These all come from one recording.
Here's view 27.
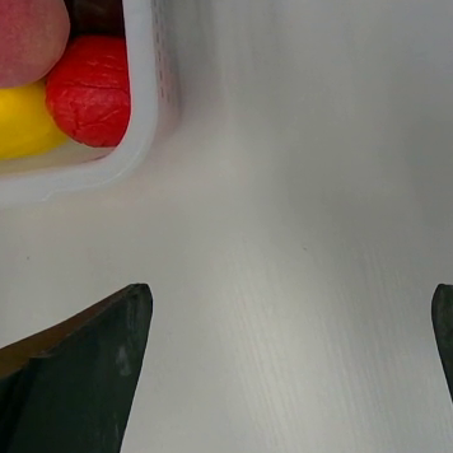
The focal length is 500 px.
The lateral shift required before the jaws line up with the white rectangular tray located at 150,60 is 6.4 cm to the left.
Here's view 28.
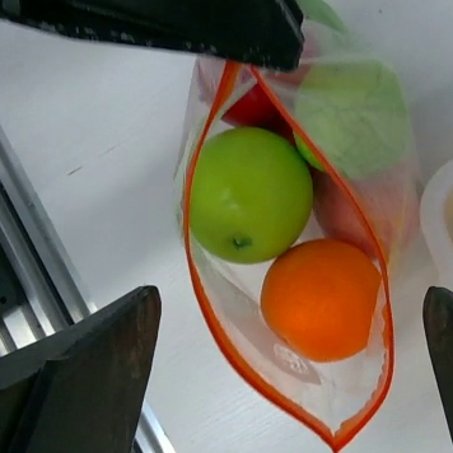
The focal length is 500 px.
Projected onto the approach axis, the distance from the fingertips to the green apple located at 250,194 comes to 11.0 cm.
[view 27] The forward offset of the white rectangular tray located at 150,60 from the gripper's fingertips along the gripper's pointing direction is 12.7 cm.
